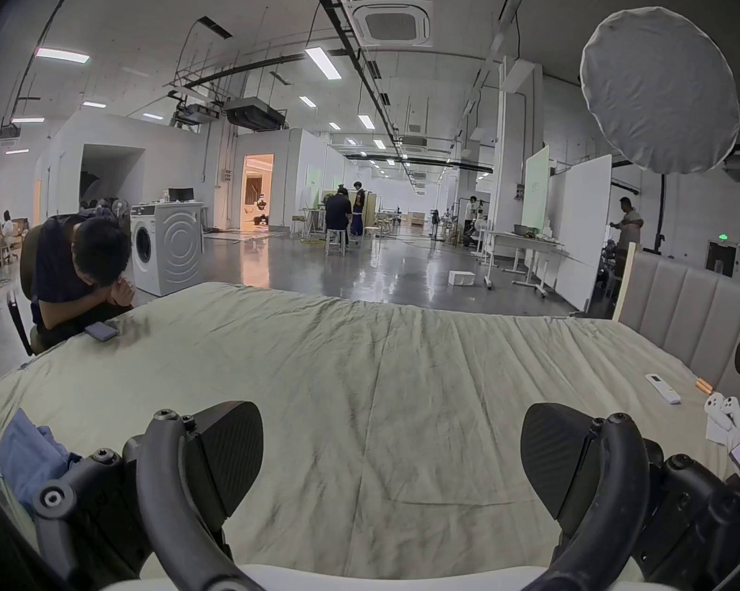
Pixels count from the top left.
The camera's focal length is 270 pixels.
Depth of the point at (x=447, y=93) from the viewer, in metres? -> I'd say 5.555 m.
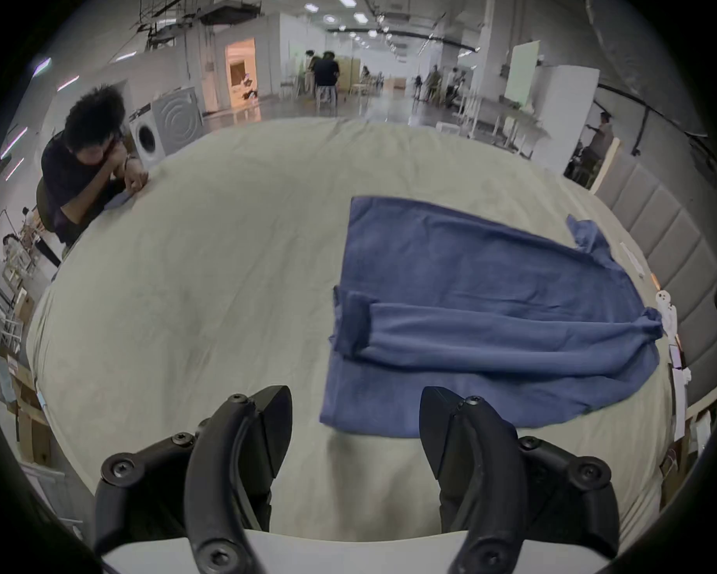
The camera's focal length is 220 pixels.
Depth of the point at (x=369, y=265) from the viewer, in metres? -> I'd say 0.225 m.
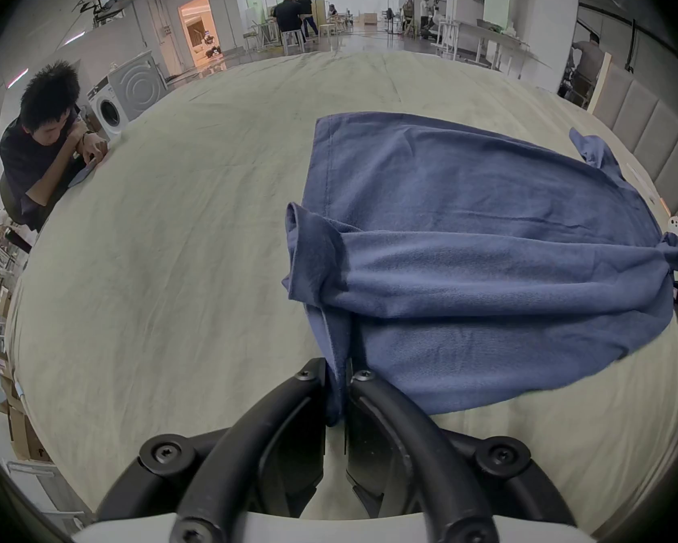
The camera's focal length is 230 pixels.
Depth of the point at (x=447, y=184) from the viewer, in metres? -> I'd say 0.169 m.
